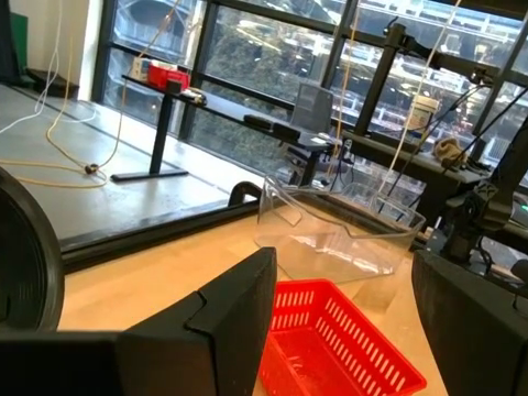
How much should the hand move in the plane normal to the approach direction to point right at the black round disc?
left 136 mm, up 1 mm
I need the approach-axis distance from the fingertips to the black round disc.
36 mm
